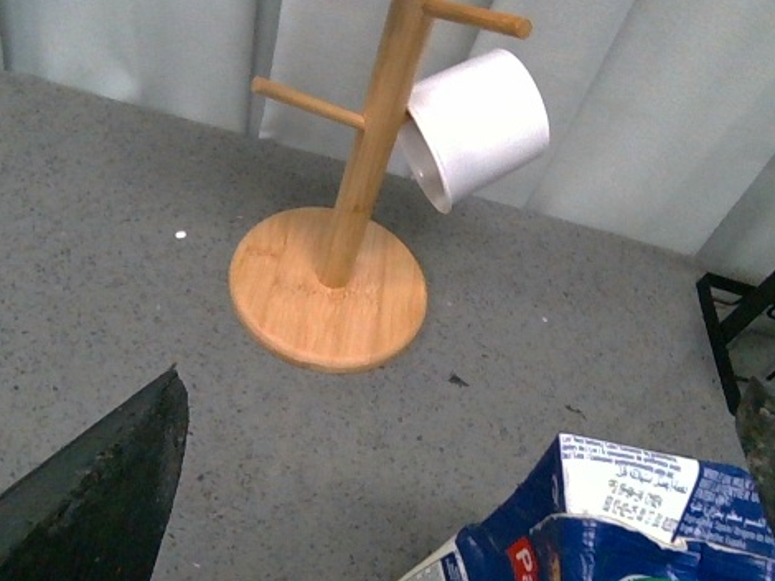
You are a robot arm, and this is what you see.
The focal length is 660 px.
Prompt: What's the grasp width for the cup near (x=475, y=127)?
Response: 8.1 cm

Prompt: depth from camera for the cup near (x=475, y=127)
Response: 33.2 cm

